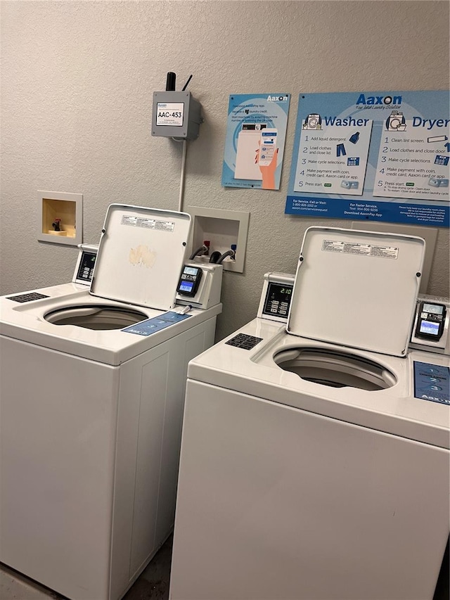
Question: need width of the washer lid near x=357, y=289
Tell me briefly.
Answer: Best guess: 39 cm.

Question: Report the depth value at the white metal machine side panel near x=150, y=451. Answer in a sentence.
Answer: I'd estimate 182 cm.

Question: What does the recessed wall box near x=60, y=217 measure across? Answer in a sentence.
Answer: I'd say 25 cm.

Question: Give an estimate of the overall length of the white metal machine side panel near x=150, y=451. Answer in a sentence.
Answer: It's 86 cm long.

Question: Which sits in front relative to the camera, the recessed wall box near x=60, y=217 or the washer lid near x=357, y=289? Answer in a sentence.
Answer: It looks like the washer lid is nearer.

